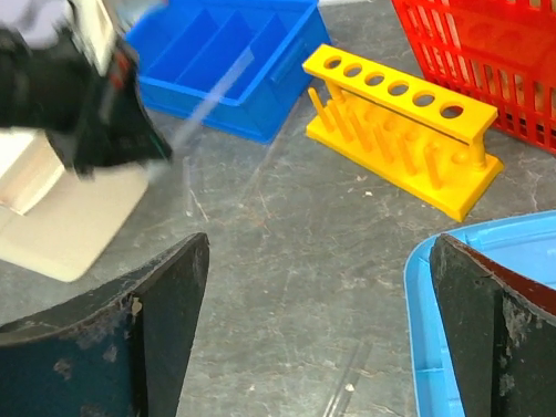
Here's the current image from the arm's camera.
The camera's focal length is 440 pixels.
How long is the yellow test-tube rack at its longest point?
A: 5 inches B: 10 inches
B
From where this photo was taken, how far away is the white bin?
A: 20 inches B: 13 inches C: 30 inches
A
